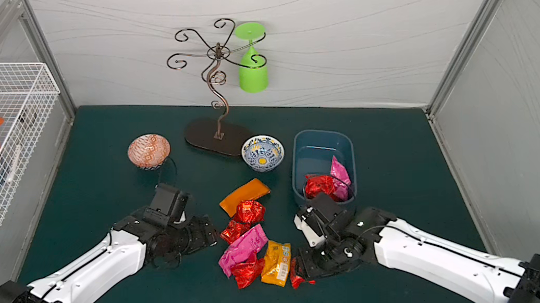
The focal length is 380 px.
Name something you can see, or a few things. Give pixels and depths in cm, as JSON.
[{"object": "red tea bag", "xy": [234, 228], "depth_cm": 93.8}, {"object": "large pink tea bag", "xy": [252, 241], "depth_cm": 90.7}, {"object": "red tea bag", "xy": [248, 272], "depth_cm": 86.5}, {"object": "red orange tea bag", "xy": [249, 210], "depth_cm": 96.8}, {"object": "copper wire cup stand", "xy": [218, 138], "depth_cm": 114.8}, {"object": "blue yellow patterned bowl", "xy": [262, 152], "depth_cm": 112.1}]
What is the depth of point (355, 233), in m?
0.599
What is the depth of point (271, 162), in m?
1.094
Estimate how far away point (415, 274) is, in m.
0.557
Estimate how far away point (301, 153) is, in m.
1.121
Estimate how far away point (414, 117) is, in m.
1.240
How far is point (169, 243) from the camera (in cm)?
67.4
